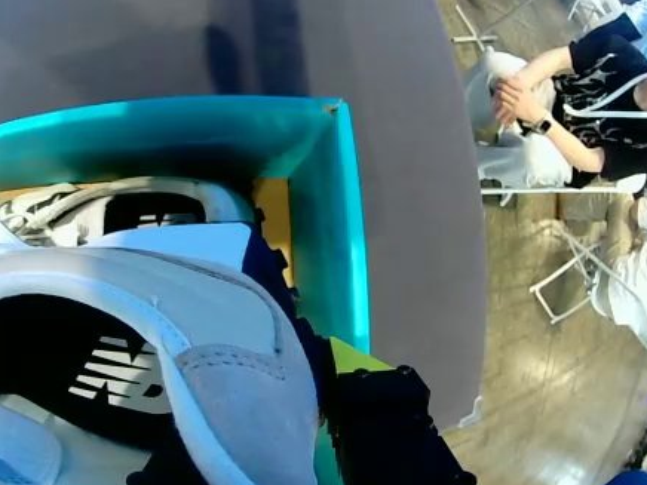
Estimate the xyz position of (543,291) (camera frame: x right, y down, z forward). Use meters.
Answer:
(1.278, 0.306, 1.479)

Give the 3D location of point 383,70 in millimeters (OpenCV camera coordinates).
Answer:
(72, -194, 315)

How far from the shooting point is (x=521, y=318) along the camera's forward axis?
142.0cm

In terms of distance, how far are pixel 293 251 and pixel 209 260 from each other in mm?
173

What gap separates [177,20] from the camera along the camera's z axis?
0.814ft

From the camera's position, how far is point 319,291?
206 mm

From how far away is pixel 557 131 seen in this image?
621mm

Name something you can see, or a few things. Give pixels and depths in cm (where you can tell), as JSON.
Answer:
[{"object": "shoebox", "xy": [328, 212], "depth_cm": 17.7}, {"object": "shoe", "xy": [126, 344]}]

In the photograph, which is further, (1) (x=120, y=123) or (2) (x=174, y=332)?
(1) (x=120, y=123)

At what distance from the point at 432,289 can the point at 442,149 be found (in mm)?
161

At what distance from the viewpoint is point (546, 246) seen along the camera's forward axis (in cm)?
148.5

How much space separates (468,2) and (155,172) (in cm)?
213.6

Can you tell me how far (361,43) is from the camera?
0.308 m

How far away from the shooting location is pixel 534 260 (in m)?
1.447

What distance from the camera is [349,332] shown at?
0.157 meters

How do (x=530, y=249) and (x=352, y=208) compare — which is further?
(x=530, y=249)

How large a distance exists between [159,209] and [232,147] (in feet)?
0.243

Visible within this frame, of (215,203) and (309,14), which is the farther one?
(309,14)
